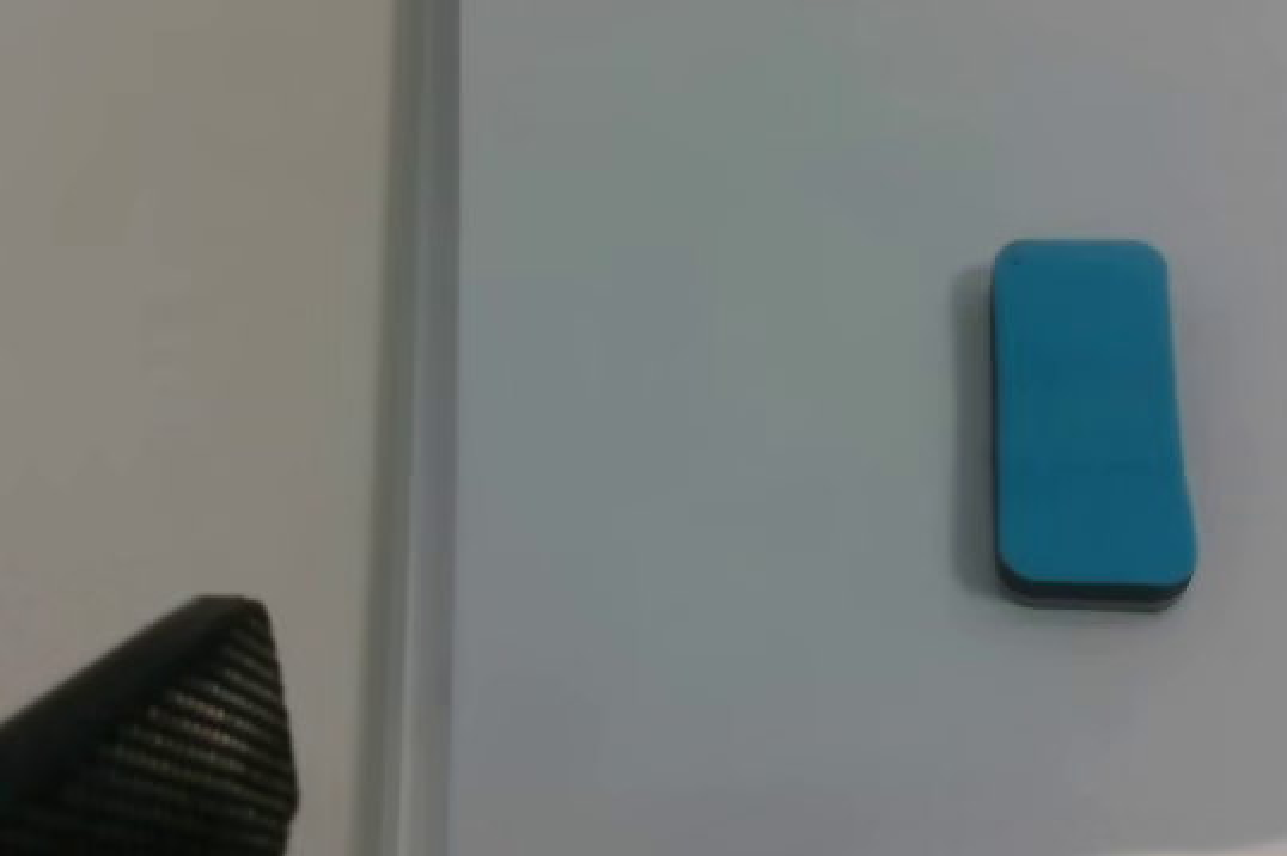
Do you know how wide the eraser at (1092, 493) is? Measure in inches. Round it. Roughly 2in.
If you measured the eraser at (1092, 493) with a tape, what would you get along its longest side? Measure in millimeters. I'd put the eraser at (1092, 493) at 105mm.
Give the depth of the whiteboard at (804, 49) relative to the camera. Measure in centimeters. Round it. It's 48cm away.
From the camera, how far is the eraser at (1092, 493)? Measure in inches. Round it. Roughly 15in.
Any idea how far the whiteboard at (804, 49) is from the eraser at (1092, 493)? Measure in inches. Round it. The distance is about 7in.
